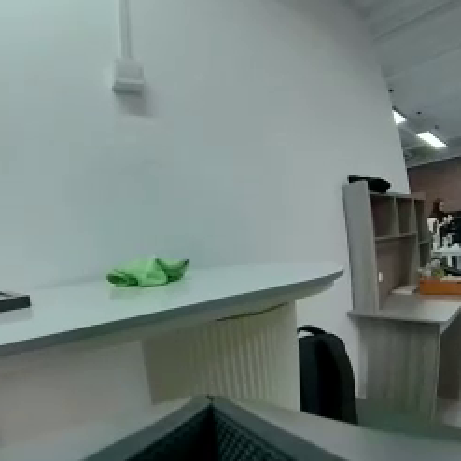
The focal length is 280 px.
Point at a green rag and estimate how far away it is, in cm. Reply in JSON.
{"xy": [142, 273], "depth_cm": 43.4}
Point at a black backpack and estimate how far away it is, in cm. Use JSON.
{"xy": [325, 370], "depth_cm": 81.2}
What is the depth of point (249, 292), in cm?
28.7
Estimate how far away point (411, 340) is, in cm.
103.0
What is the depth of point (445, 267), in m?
1.422
